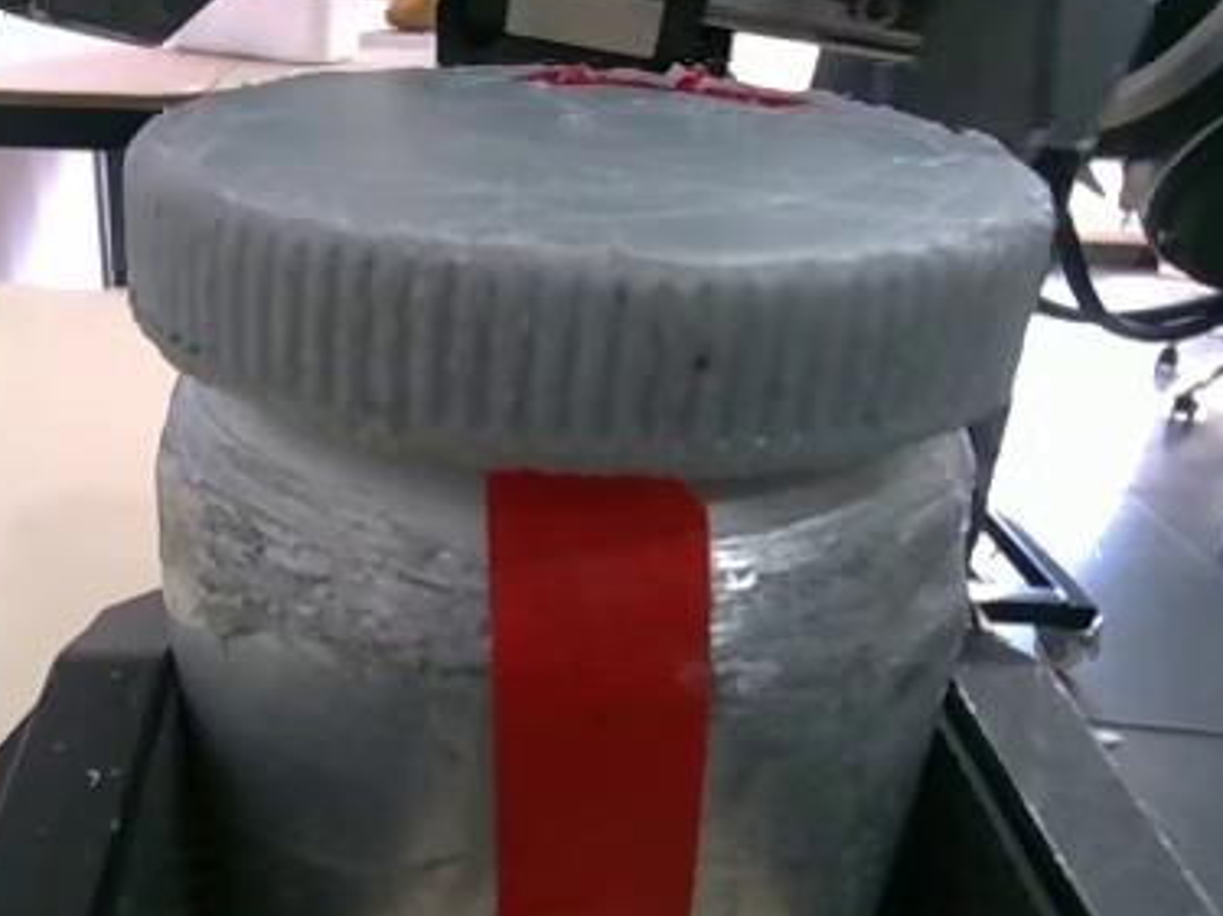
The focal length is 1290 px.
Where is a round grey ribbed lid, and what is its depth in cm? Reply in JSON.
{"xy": [484, 268], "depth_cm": 5.5}
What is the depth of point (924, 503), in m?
0.06
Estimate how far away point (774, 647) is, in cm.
6.1
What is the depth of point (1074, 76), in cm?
11.0
